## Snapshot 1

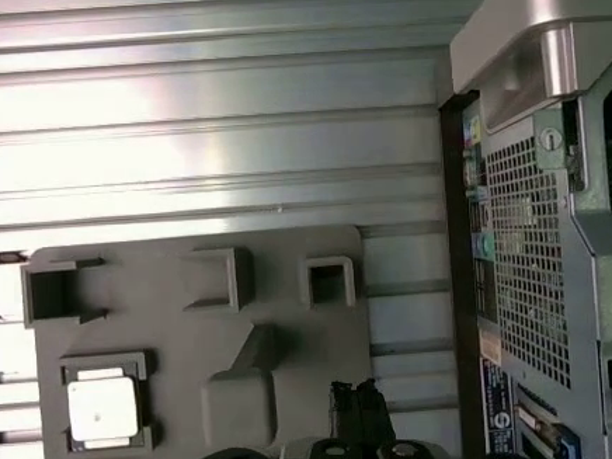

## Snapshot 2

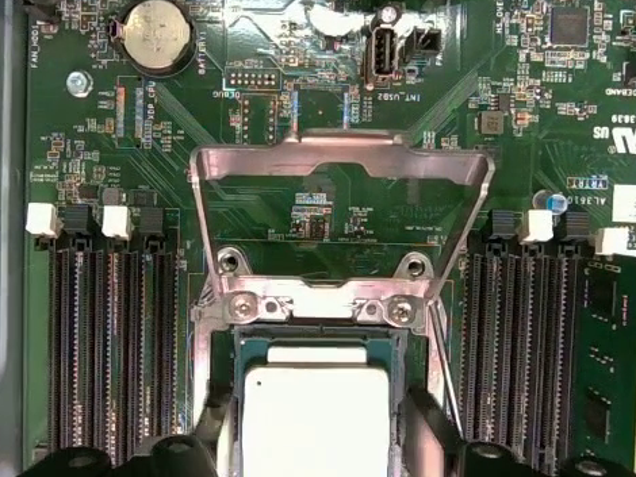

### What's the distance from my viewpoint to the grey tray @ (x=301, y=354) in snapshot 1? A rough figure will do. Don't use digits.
fourteen inches

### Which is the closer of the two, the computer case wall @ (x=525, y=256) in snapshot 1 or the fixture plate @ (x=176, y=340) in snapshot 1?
the computer case wall

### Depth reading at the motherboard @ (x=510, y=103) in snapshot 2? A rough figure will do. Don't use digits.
six inches

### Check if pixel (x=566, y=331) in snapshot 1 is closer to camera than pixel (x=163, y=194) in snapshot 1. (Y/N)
Y

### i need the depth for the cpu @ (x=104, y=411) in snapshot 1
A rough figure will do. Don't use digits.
fourteen inches

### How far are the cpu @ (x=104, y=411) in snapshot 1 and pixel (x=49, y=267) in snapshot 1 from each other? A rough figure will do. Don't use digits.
four inches

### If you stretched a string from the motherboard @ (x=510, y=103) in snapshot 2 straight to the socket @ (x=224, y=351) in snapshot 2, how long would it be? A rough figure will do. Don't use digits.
five inches

